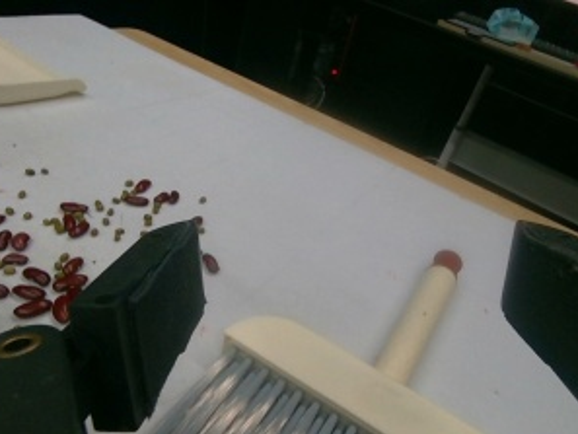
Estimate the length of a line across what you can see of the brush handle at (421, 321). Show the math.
Actual span ≈ 2.1 cm
Edge pixels: (404, 313), (434, 328)
Apparent span = sqrt((434 - 404)^2 + (328 - 313)^2) = 34 px
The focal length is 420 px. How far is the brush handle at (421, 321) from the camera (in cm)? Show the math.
Depth = focal length * actual span / apparent span = 420 * 2.1 / 34 = 25.9 cm
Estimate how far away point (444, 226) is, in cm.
39.7
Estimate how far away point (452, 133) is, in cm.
168.4
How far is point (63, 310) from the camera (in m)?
0.21
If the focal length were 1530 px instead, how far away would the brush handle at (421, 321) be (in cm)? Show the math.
Depth = focal length * actual span / apparent span = 1530 * 2.1 / 34 = 94.5 cm
